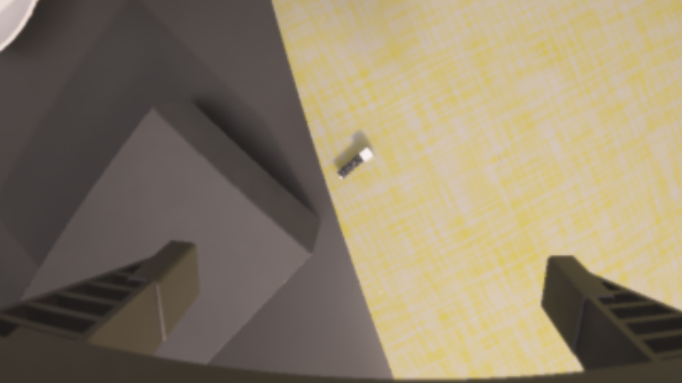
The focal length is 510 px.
alignment offset from the gripper's centerline to the bolt at (356, 160): Left by 1.0 centimeters, then up by 0.9 centimeters.
horizontal and vertical TCP correction for the spot at (283, 368): Left by 6.3 centimeters, then down by 13.4 centimeters.
the bolt at (356, 160) ahead of fingertips along the gripper's axis: 14.7 centimeters.
the box at (195, 204) z-depth: 23.3 centimeters.
